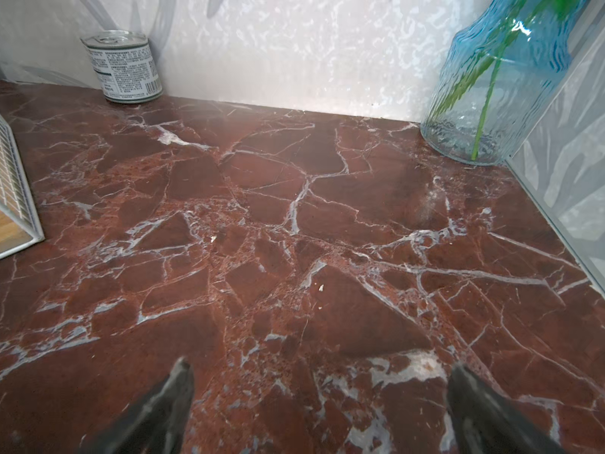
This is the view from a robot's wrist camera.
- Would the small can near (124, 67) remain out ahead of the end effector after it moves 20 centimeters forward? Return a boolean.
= True
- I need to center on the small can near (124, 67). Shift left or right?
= left
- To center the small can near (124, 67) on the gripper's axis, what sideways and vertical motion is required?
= Left: 24.8 centimeters / up: 11.5 centimeters
